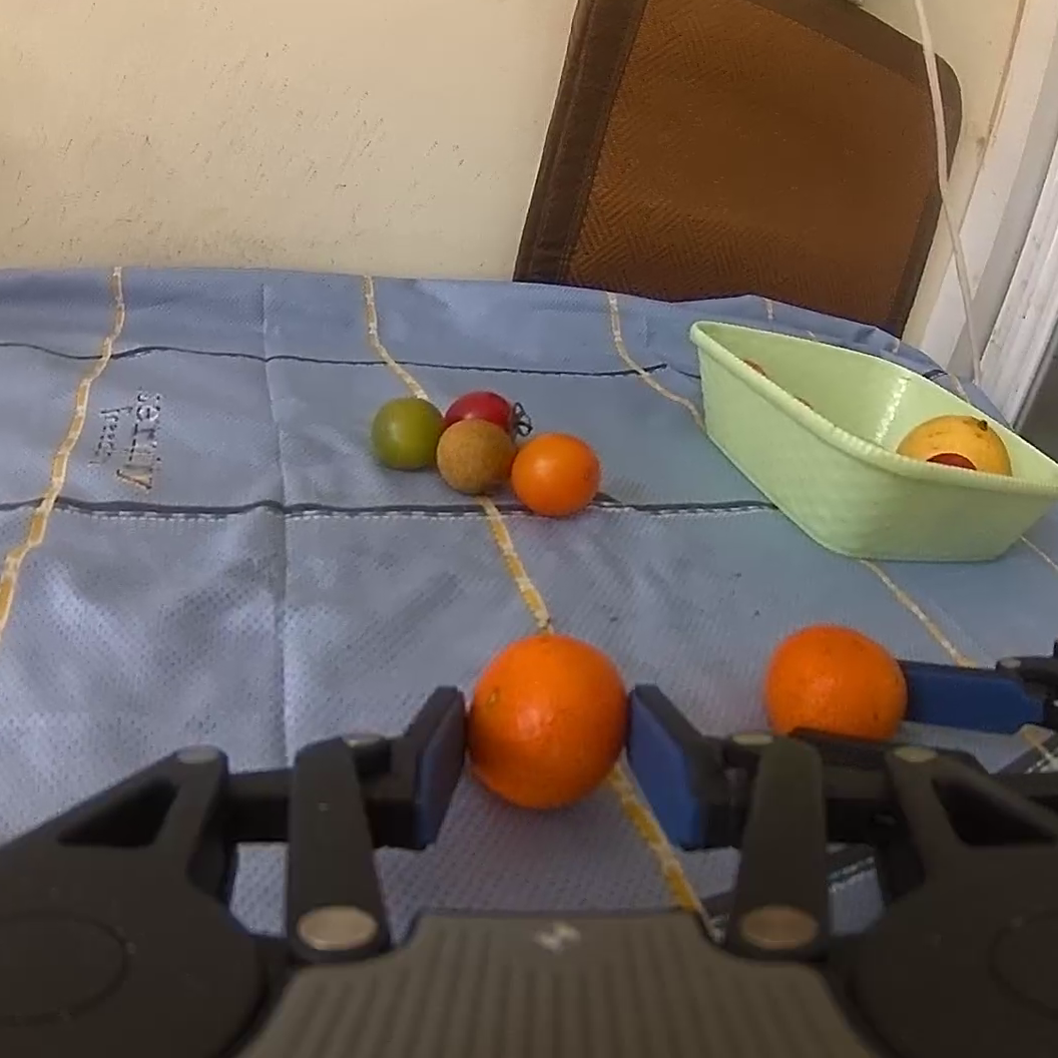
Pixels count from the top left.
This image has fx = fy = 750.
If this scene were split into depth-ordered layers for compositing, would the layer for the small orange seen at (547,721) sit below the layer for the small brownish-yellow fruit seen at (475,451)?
No.
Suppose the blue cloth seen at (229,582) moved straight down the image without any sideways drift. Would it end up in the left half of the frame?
Yes.
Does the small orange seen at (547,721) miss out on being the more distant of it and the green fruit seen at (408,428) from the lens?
Yes.
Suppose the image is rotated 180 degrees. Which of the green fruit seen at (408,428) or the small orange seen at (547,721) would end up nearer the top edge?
The small orange.
